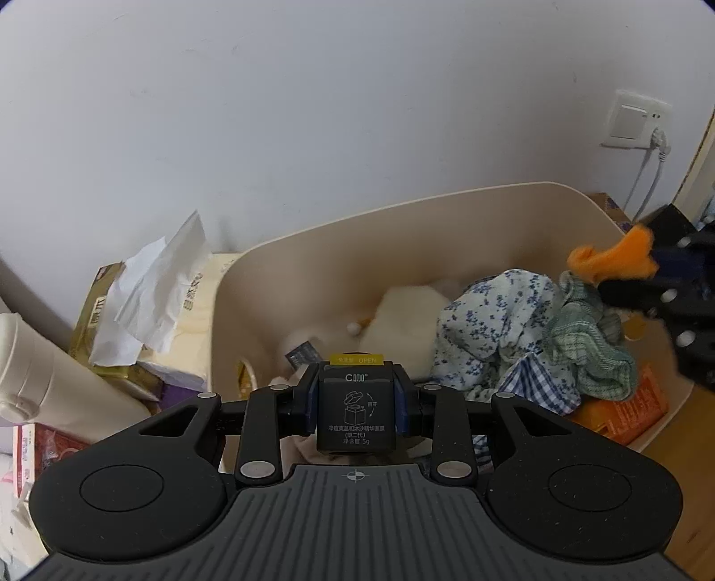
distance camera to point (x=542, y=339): 172 mm
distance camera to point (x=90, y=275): 309 mm
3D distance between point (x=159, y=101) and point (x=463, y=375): 308 mm
